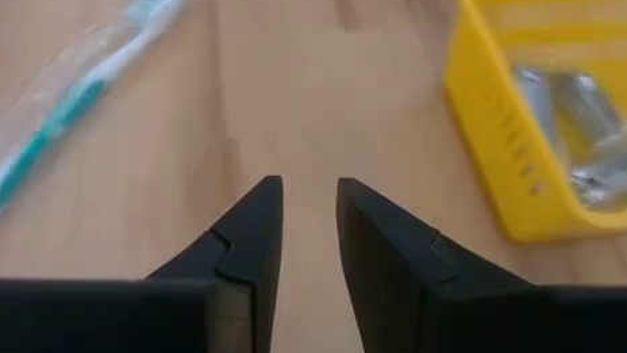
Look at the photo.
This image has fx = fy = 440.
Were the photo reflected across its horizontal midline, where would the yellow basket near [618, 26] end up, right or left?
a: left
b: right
b: right
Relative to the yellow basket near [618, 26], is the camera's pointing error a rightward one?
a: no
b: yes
a: no
